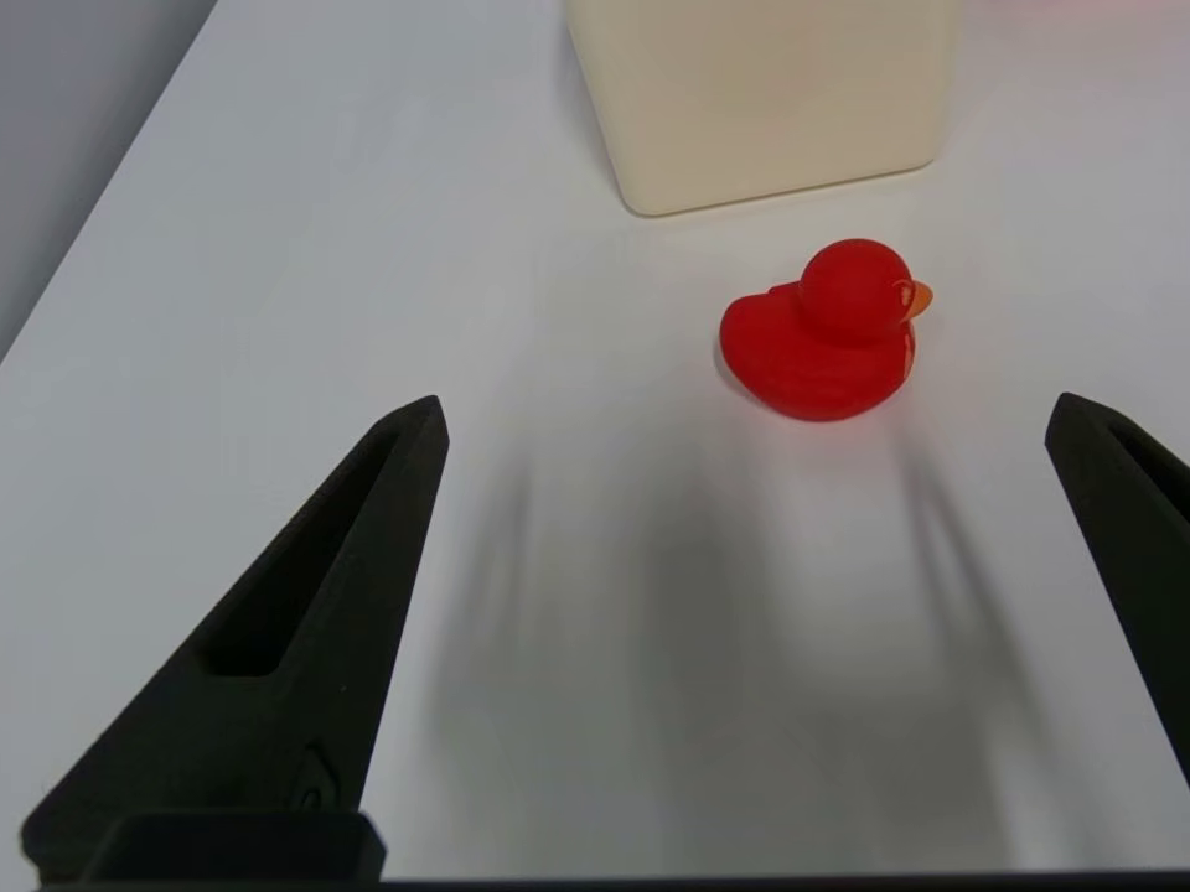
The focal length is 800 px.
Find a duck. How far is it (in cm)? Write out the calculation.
Location: (815, 336)
Edge pixels: (745, 388), (922, 284)
Span in the image = √((922 - 745)² + (388 - 284)²) = 205 px
True span ≈ 5.3 cm
Depth = focal length · true span / span in the image = 800 · 5.3 / 205 = 20.7 cm
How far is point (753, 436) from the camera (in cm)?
22.1
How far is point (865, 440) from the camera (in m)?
0.215
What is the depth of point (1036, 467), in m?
0.201
